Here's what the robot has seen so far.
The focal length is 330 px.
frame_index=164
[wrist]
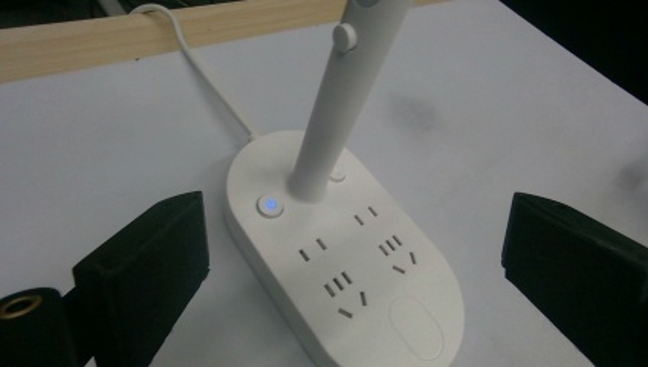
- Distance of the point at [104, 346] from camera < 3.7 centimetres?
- Nope.
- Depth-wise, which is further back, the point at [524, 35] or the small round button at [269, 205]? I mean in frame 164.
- The point at [524, 35].
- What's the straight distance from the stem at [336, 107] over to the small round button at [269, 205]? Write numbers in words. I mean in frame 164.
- Eight centimetres.
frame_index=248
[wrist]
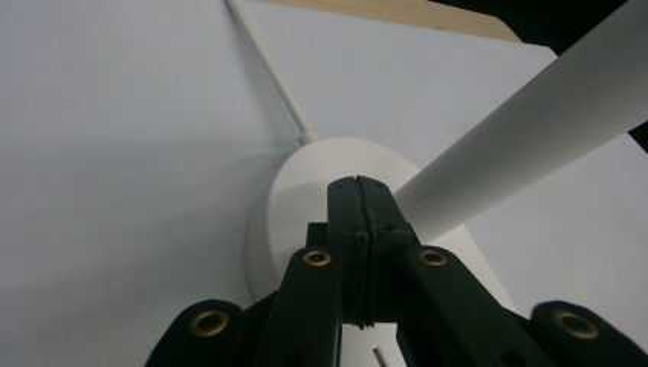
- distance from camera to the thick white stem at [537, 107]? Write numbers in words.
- Seven centimetres.
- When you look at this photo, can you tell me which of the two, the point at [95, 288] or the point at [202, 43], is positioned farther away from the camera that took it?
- The point at [202, 43].
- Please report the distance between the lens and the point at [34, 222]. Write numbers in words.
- Eleven centimetres.
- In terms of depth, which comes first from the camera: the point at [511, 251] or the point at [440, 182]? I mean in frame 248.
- The point at [440, 182].
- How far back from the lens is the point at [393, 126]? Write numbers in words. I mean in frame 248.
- Twenty-three centimetres.
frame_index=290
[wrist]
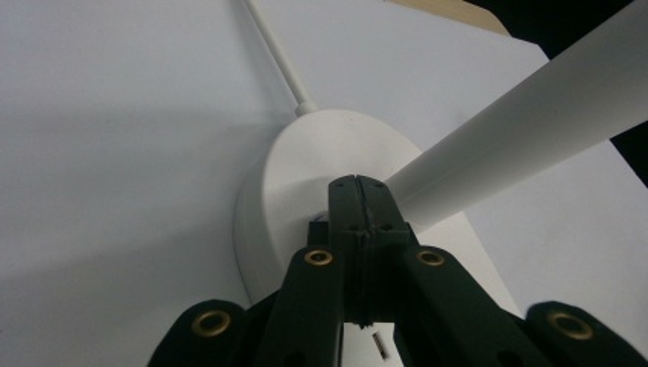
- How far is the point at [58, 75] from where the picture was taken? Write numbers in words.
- Twelve centimetres.
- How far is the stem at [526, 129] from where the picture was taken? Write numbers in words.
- Eight centimetres.
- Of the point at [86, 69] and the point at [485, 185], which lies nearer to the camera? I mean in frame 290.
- The point at [485, 185].
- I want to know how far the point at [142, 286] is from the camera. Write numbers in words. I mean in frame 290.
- Ten centimetres.
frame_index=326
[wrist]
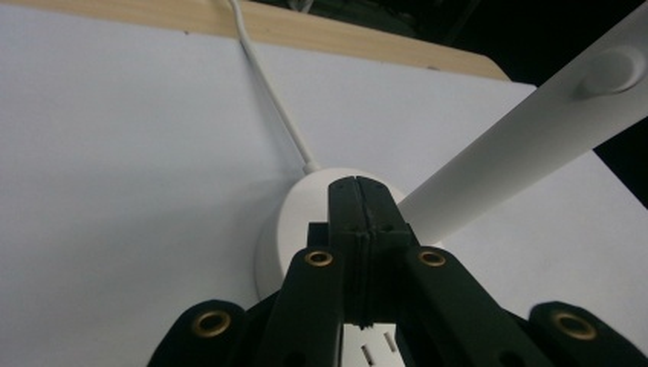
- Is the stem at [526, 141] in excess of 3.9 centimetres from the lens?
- Yep.
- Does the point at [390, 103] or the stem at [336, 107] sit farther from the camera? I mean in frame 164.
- The point at [390, 103].
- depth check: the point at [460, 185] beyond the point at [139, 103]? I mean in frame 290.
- Nope.
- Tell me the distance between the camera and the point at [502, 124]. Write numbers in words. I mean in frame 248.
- Eight centimetres.
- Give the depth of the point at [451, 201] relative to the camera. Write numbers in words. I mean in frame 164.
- Twenty-eight centimetres.
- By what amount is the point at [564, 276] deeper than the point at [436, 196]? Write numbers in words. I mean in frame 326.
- Seventeen centimetres.
